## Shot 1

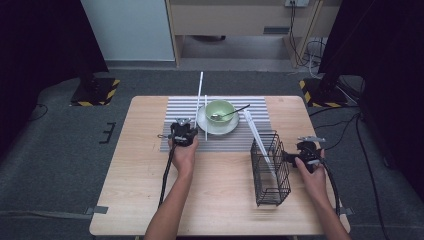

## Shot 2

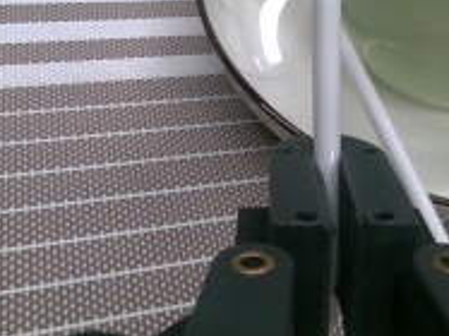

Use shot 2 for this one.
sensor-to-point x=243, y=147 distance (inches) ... 7.2
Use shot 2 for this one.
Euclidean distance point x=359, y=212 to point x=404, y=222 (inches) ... 0.3
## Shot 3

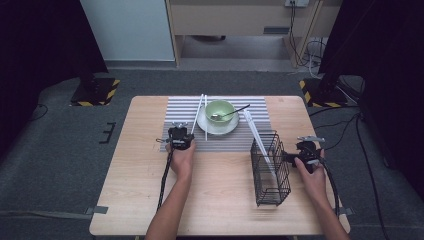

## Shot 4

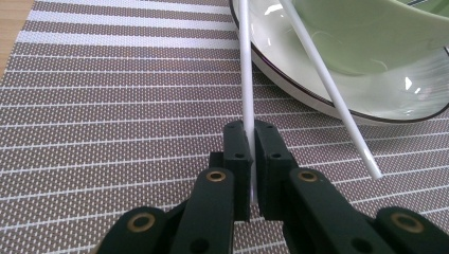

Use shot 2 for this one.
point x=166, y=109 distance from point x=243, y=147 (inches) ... 1.2
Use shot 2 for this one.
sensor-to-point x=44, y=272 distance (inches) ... 6.0
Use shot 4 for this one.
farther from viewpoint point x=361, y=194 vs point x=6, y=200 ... point x=361, y=194
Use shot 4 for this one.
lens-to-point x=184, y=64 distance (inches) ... 6.4
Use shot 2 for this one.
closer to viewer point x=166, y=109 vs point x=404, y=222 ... point x=404, y=222
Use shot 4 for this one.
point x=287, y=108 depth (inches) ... 6.3
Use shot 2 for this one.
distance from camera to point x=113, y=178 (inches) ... 6.8
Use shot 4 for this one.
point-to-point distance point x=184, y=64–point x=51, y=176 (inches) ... 4.0
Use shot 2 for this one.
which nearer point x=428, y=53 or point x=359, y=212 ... point x=359, y=212
